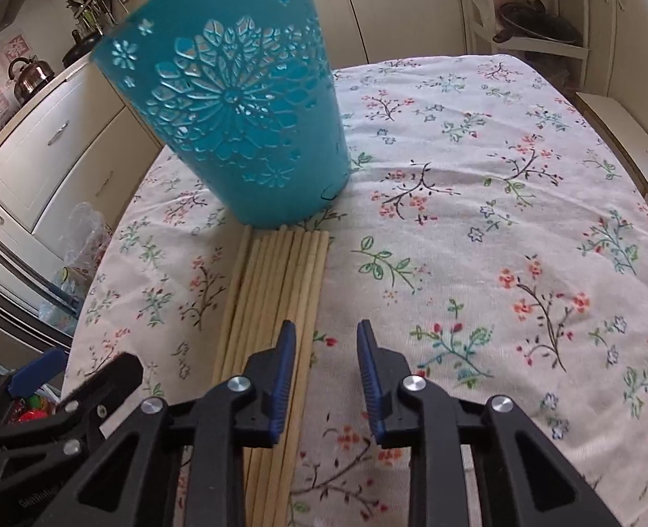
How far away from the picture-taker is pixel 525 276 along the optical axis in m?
0.123

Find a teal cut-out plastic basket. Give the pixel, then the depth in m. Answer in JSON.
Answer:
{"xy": [243, 123], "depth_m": 0.120}

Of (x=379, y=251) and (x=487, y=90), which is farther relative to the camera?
(x=487, y=90)

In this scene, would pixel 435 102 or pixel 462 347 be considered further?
pixel 435 102

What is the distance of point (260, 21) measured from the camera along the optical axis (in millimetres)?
85

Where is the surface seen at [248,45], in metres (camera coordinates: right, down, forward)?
(-0.031, -0.089, 0.090)

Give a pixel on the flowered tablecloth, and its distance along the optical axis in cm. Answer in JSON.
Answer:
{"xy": [491, 250], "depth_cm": 13.7}

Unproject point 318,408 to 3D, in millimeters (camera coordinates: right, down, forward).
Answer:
(-3, 67, 123)

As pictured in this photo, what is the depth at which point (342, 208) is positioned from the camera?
184 millimetres

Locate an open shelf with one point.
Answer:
(548, 46)

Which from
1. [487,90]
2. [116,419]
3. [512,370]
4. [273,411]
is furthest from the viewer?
[487,90]

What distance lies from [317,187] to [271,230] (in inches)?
1.78

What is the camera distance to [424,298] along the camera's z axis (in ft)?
0.449

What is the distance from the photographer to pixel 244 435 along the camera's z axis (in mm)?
67

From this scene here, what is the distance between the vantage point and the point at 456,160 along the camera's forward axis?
0.177m

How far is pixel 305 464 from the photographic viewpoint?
108 mm

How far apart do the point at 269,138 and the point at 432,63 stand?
0.263 metres

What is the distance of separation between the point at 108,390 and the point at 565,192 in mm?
269

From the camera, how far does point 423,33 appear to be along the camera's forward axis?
0.704m

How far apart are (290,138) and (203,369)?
0.137 metres
